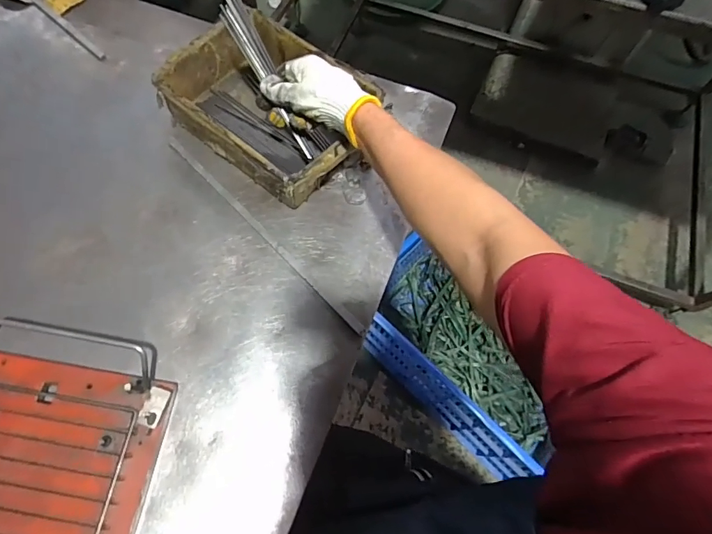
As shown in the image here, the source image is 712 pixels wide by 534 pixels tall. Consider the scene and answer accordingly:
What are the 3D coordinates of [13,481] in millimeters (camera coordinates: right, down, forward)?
(-326, 203, 404)

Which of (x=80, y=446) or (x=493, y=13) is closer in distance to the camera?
(x=80, y=446)

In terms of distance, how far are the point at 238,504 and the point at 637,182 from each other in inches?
59.41

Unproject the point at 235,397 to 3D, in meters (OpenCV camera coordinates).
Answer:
(-0.130, 0.139, 0.465)

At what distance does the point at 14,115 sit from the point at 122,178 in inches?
7.67

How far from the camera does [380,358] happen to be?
113.9 cm

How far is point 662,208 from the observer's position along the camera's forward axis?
4.400 ft

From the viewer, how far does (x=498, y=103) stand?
1384 millimetres

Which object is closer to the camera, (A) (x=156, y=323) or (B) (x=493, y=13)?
(A) (x=156, y=323)

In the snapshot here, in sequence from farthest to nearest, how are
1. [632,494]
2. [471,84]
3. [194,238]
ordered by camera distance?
[471,84] > [194,238] > [632,494]

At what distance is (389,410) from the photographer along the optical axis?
1134 millimetres

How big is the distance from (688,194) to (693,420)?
52.98 inches

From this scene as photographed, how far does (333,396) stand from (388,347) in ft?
1.893

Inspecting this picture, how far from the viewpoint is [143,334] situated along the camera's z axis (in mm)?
470

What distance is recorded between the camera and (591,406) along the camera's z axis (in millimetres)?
219

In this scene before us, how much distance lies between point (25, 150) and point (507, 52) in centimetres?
141.2

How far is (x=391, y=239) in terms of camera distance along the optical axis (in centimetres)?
54.4

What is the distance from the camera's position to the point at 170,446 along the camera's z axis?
0.441 meters

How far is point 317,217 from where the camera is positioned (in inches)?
21.71

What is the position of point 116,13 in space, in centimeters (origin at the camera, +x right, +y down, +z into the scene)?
(-37.5, -39.7, 64.1)

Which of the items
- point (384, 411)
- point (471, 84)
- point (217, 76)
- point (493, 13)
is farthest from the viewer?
point (493, 13)

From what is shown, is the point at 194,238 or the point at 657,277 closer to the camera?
the point at 194,238

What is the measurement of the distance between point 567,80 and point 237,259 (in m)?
1.396
